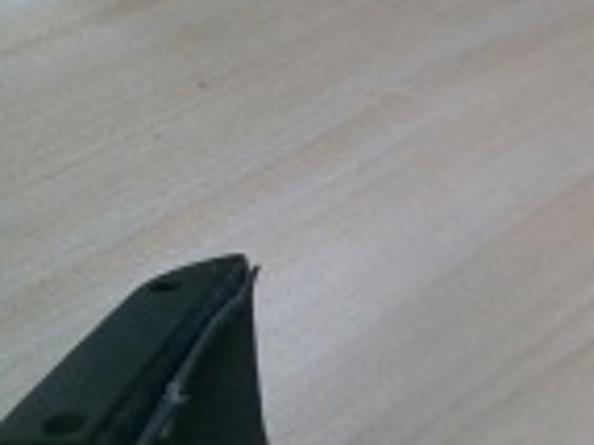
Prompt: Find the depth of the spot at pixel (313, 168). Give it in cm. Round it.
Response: About 18 centimeters from the camera.

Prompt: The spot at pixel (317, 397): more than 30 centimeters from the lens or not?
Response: no

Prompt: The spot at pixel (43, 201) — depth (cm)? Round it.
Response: Looks like 16 centimeters.

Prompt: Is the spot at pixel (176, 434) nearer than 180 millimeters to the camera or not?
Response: yes

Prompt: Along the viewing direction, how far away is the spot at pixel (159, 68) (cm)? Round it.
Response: 18 centimeters, roughly.

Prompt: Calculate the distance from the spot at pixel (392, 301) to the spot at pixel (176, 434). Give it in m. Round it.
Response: Straight line: 0.09 meters.

